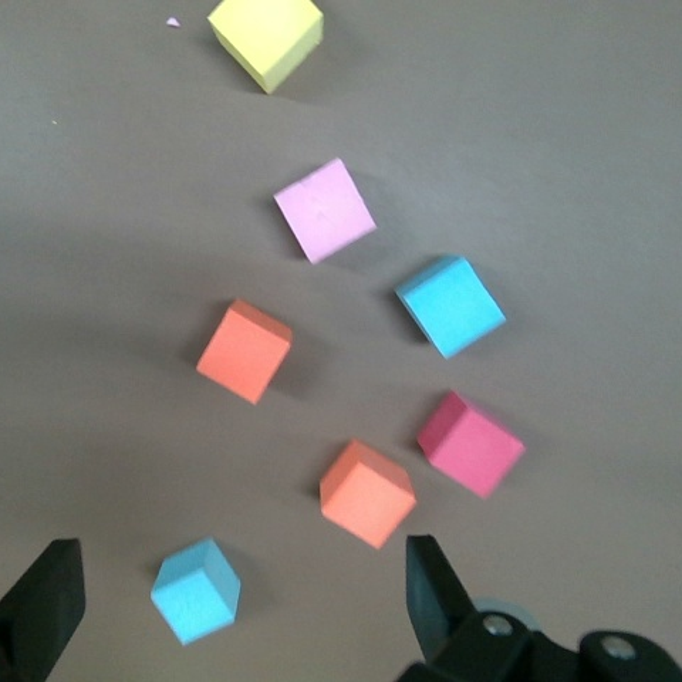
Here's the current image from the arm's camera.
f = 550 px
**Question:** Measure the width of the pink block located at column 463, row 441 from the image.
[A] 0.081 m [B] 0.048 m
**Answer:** A

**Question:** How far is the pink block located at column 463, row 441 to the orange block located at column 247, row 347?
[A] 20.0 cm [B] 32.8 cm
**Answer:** A

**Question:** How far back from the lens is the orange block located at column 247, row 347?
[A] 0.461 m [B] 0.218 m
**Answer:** A

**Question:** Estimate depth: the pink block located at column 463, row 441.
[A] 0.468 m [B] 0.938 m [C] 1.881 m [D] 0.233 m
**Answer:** A

